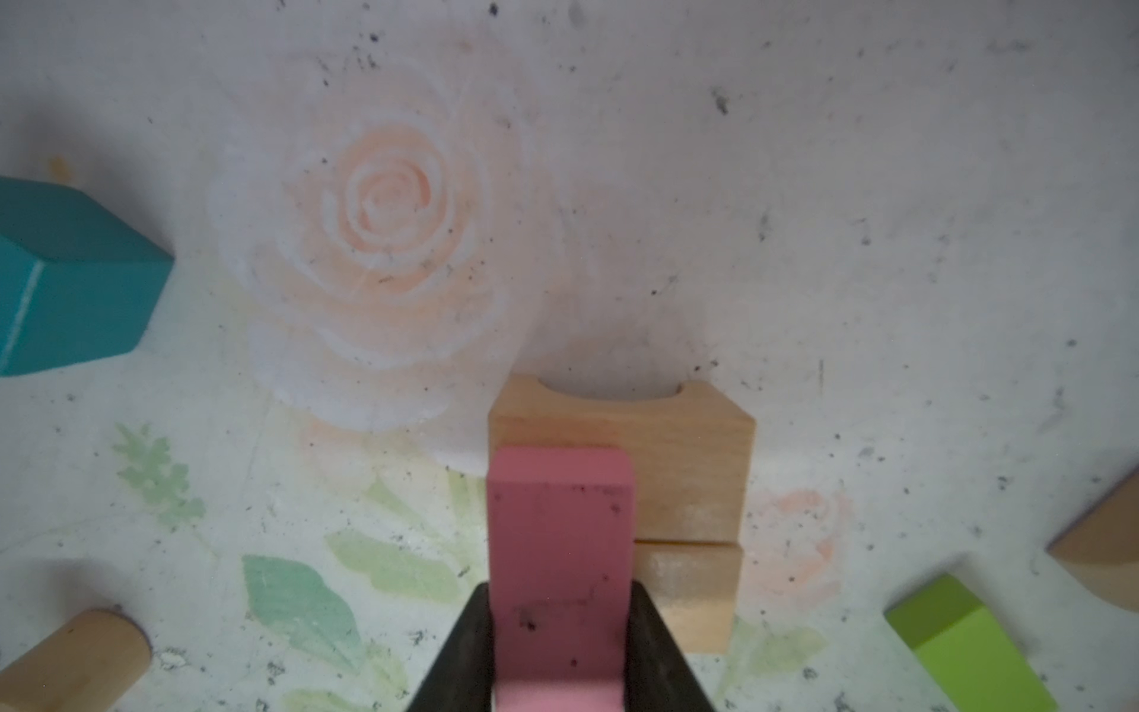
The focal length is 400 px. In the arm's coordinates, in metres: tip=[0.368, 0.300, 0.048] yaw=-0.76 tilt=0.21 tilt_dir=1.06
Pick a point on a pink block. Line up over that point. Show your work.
Pink block: pixel (559, 493)
Where the gripper would land: (553, 606)
Error right in the picture ≈ 0.001 m
Error up in the picture ≈ 0.034 m
Picture right, in the arm's axes = (cos(yaw), sin(yaw)) = (cos(-0.76), sin(-0.76)) = (0.725, -0.689)
Picture up, in the arm's axes = (-sin(yaw), cos(yaw)) = (0.689, 0.725)
Move = error right * picture right + error up * picture up = 0.001 * (0.725, -0.689) + 0.034 * (0.689, 0.725) = (0.024, 0.024) m
Goal = tip + move = (0.368, 0.300) + (0.024, 0.024) = (0.392, 0.324) m
Length of the move = sqrt(0.024^2 + 0.024^2) = 0.034 m
Already lined up (within 0.02 m)? 0.034 >= 0.02, so no
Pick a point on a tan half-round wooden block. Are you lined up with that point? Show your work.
Tan half-round wooden block: pixel (686, 436)
Where the gripper would land: (553, 606)
Error right in the picture ≈ 0.029 m
Error up in the picture ≈ 0.038 m
Picture right, in the arm's axes = (cos(yaw), sin(yaw)) = (cos(-0.76), sin(-0.76)) = (0.725, -0.689)
Picture up, in the arm's axes = (-sin(yaw), cos(yaw)) = (0.689, 0.725)
Move = error right * picture right + error up * picture up = 0.029 * (0.725, -0.689) + 0.038 * (0.689, 0.725) = (0.047, 0.008) m
Goal = tip + move = (0.368, 0.300) + (0.047, 0.008) = (0.415, 0.308) m
Length of the move = sqrt(0.047^2 + 0.008^2) = 0.048 m
Lined up (within 0.02 m)? 0.048 >= 0.02, so no
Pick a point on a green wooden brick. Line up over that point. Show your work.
Green wooden brick: pixel (85, 273)
Where the gripper would land: (553, 606)
Error right in the picture ≈ -0.107 m
Error up in the picture ≈ 0.072 m
Picture right, in the arm's axes = (cos(yaw), sin(yaw)) = (cos(-0.76), sin(-0.76)) = (0.725, -0.689)
Picture up, in the arm's axes = (-sin(yaw), cos(yaw)) = (0.689, 0.725)
Move = error right * picture right + error up * picture up = -0.107 * (0.725, -0.689) + 0.072 * (0.689, 0.725) = (-0.028, 0.126) m
Goal = tip + move = (0.368, 0.300) + (-0.028, 0.126) = (0.340, 0.426) m
Length of the move = sqrt((-0.028)^2 + 0.126^2) = 0.129 m
Already lined up (within 0.02 m)? 0.129 >= 0.02, so no
